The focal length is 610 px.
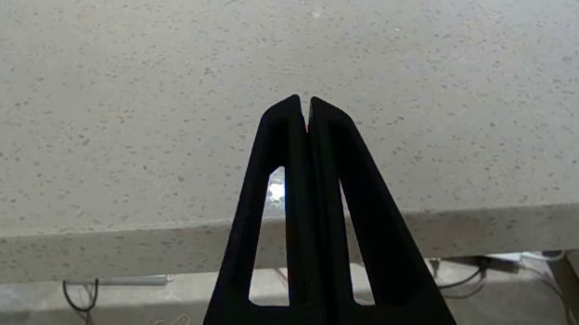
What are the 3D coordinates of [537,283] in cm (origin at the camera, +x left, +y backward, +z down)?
(-53.7, -134.9, 26.2)

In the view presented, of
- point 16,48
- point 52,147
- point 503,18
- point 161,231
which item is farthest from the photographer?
point 503,18

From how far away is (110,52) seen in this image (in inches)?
15.56

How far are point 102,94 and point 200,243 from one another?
127 millimetres

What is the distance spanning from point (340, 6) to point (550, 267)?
113.0cm

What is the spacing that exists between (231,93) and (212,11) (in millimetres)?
103

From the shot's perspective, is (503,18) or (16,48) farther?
(503,18)

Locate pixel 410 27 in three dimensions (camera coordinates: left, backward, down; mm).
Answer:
(-85, -434, -98)

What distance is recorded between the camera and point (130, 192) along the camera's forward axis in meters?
0.302

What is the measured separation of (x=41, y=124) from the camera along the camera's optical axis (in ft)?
1.109

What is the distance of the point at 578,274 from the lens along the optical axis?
128.9 centimetres

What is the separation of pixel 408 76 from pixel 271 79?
8.8 cm

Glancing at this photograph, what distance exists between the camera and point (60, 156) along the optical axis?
0.319 m

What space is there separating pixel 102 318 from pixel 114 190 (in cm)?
103.0

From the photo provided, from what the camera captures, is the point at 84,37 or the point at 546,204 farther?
the point at 84,37

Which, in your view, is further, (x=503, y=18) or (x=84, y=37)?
(x=503, y=18)

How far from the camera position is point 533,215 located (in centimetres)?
31.1

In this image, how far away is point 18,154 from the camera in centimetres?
31.9

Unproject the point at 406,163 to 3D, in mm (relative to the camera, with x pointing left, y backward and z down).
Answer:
(-62, -329, 0)

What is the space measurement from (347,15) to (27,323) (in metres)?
1.071

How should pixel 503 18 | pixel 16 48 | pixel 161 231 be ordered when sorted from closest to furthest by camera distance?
1. pixel 161 231
2. pixel 16 48
3. pixel 503 18

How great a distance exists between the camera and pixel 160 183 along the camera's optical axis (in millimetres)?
307

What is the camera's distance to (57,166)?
0.313 m
